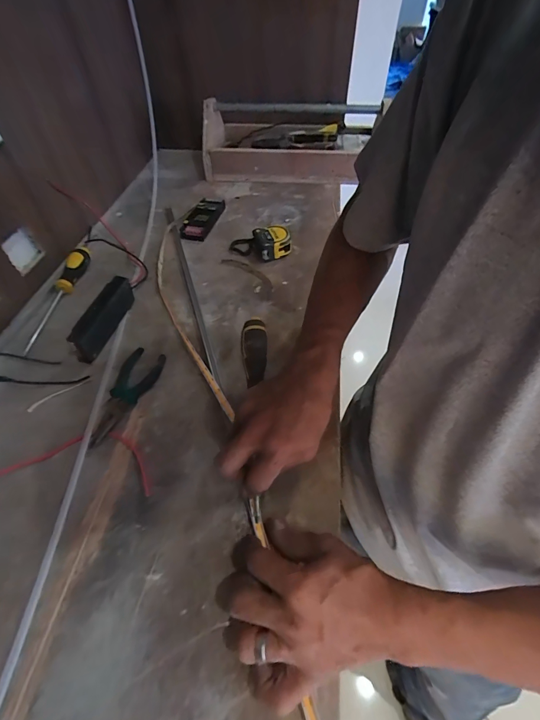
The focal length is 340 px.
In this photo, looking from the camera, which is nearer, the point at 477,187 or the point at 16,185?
the point at 477,187

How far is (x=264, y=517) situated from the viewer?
0.359 meters

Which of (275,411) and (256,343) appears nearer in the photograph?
(275,411)

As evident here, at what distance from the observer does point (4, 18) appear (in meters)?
0.557

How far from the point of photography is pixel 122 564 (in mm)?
337

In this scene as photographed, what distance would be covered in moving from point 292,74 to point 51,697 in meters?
1.358

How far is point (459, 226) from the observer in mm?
220

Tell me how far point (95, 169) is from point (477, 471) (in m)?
1.207

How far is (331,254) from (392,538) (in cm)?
34.4

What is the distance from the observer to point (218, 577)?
1.075 feet

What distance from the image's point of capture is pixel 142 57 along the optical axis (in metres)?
0.613

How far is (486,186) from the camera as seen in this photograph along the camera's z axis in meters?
0.198

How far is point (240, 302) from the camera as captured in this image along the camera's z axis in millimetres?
574

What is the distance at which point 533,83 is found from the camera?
17.1 centimetres

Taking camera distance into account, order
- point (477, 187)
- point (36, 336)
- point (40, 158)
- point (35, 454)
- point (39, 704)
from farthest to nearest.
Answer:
point (40, 158), point (36, 336), point (35, 454), point (39, 704), point (477, 187)

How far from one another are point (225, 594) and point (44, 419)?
319 mm

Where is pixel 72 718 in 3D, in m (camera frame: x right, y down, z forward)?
(-0.158, 0.287, 0.269)

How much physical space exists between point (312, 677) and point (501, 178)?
14.38 inches

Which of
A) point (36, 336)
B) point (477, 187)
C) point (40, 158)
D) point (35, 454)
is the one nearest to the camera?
point (477, 187)

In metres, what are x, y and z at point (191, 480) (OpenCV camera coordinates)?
(-0.090, 0.139, 0.389)

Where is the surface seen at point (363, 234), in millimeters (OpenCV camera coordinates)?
(95, -128, 345)

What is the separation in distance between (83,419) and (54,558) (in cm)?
16.1

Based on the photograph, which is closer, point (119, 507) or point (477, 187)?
point (477, 187)
